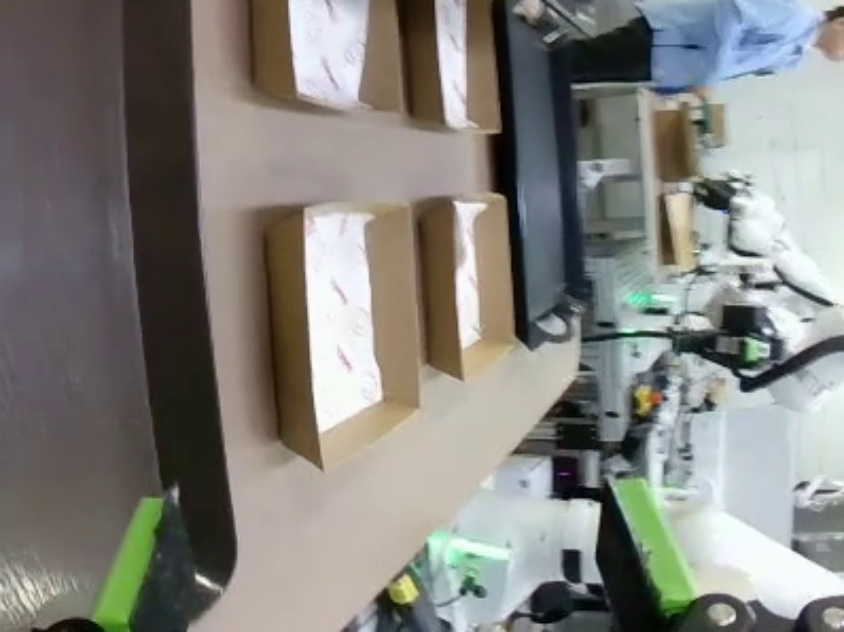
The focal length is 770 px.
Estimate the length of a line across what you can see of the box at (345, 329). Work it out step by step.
Actual span ≈ 15.7 cm
Opposite edges: (337, 202), (354, 452)
Span in pixels = sqrt((354 - 337)^2 + (452 - 202)^2) = 251 px
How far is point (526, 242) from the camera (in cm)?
83.2
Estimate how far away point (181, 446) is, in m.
0.34
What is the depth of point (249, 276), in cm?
41.4
